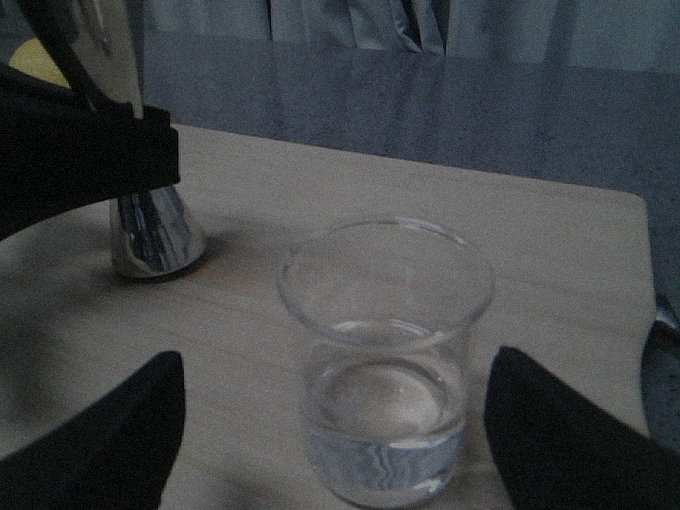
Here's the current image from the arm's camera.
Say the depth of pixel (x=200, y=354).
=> Close to 179 millimeters.
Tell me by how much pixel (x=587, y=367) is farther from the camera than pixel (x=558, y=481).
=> Looks like 85 millimeters.
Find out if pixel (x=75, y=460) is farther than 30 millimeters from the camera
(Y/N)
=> Y
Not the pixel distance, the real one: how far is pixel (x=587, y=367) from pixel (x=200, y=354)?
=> Around 128 millimeters.
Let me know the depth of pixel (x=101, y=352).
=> Somewhere near 181 millimeters.
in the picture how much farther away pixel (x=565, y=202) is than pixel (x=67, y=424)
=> Just about 180 millimeters.
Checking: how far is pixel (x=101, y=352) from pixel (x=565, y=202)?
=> Somewhere around 219 millimeters.
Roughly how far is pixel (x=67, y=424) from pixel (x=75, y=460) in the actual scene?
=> Somewhere around 13 millimeters.
